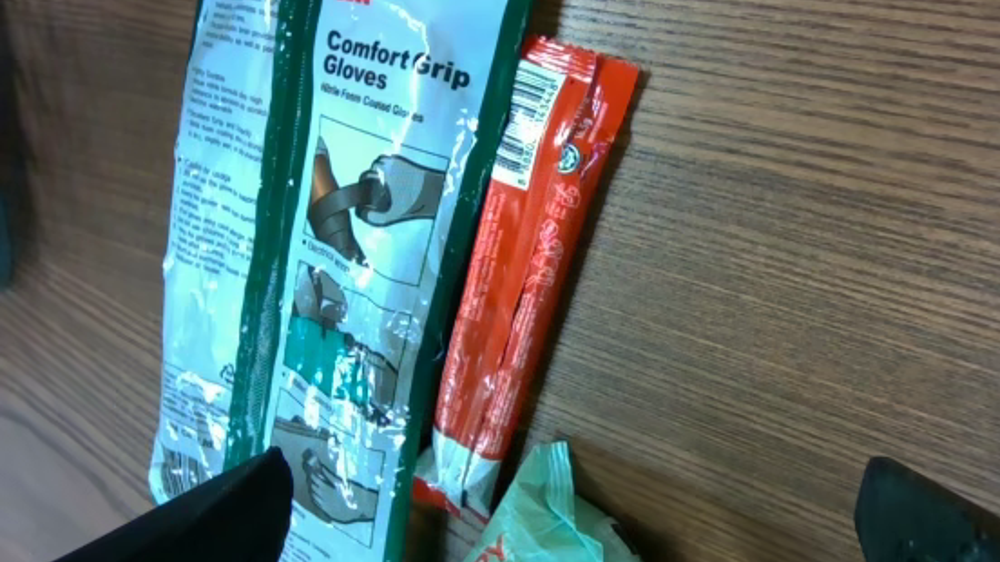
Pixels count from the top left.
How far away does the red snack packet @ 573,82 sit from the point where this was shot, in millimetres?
Approximately 153 millimetres
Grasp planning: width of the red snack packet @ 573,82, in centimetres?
Approximately 2.7 centimetres
